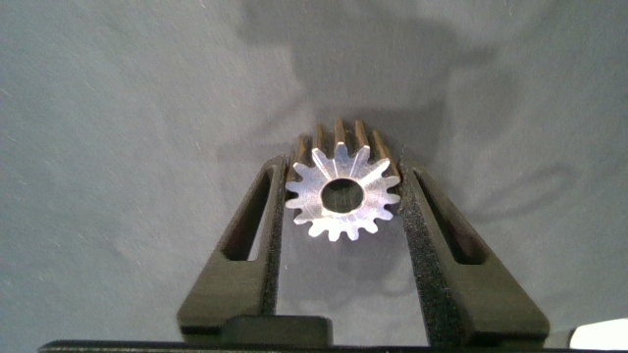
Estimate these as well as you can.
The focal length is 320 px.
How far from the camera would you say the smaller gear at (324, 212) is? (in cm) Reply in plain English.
The distance from the camera to the smaller gear at (324, 212) is 12.3 cm.
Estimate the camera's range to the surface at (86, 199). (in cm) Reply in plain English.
The distance between the lens and the surface at (86, 199) is 14.9 cm.
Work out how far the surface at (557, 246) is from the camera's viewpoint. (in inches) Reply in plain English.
From where the picture was taken, the surface at (557, 246) is about 6.3 in away.
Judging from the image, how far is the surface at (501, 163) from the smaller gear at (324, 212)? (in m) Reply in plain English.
The distance from the surface at (501, 163) to the smaller gear at (324, 212) is 0.080 m.
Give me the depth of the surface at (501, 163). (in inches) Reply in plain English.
Relative to the camera, the surface at (501, 163) sits at a depth of 5.4 in.
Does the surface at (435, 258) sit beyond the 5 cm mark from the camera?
yep
